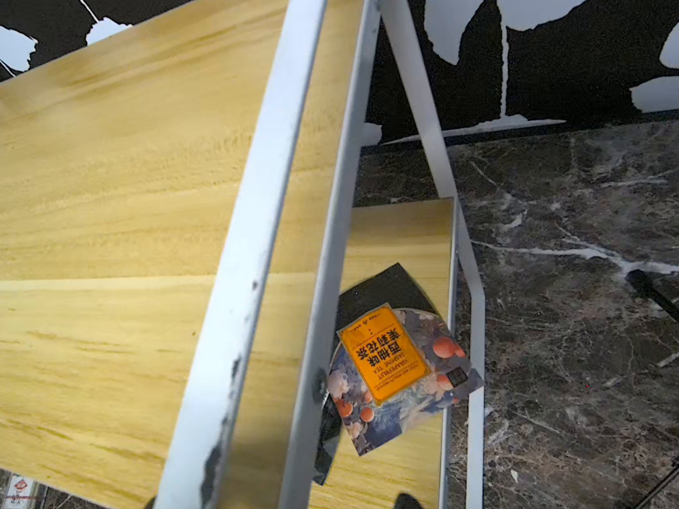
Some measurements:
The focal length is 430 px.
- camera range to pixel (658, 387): 366 mm
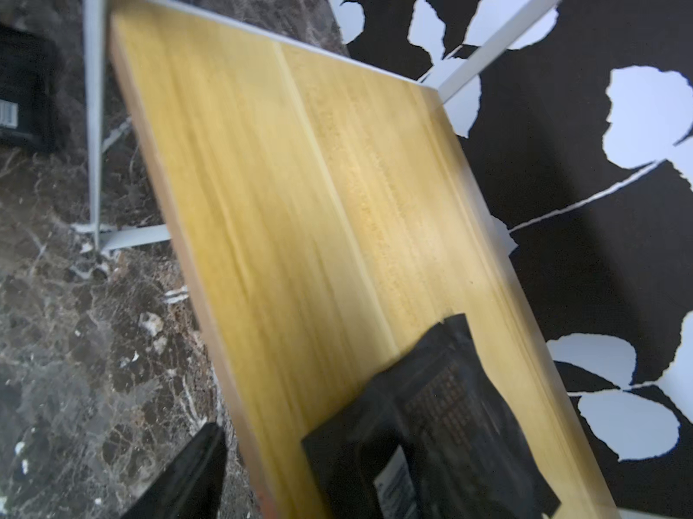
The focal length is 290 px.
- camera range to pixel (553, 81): 357 mm
